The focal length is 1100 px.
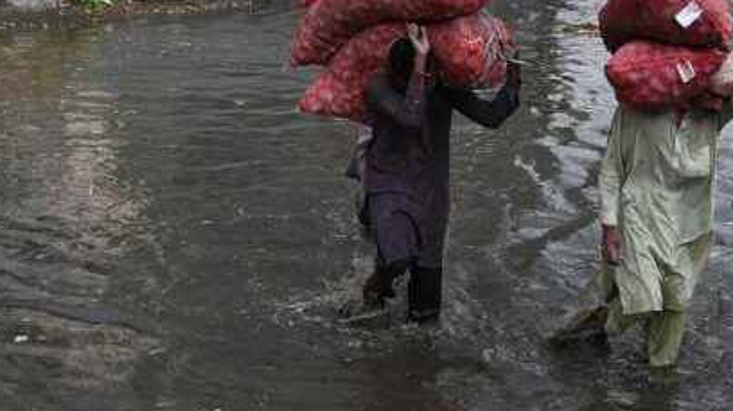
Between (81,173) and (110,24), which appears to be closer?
(81,173)

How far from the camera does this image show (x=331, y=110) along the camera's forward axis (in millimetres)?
4597

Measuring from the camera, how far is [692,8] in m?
3.89

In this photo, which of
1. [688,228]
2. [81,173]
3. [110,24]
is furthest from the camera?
[110,24]

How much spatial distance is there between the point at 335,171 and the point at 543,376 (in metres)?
3.15

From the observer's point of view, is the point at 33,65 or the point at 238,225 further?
the point at 33,65

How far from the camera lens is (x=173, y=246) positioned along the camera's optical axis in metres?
6.05

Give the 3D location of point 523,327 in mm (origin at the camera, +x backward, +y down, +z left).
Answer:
(-5038, 564, -725)

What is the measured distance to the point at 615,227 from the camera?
4.34 metres

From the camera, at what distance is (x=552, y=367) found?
4.66m

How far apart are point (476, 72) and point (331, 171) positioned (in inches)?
125

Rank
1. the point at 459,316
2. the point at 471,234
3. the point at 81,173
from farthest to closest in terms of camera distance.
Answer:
1. the point at 81,173
2. the point at 471,234
3. the point at 459,316

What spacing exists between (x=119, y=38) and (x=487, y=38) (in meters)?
8.81

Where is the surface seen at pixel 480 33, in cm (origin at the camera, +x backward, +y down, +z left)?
(-435, -68, -45)

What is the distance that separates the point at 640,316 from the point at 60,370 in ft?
7.76

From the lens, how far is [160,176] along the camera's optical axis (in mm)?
7303

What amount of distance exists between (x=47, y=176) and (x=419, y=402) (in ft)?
12.4

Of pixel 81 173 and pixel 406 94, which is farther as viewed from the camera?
pixel 81 173

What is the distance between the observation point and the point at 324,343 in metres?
4.89

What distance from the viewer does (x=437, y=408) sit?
4.32 metres

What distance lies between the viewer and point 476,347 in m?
4.85

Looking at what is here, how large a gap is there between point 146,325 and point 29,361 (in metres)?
0.55

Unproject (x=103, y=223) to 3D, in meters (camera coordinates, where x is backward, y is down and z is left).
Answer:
(-6.42, 0.11, 1.47)
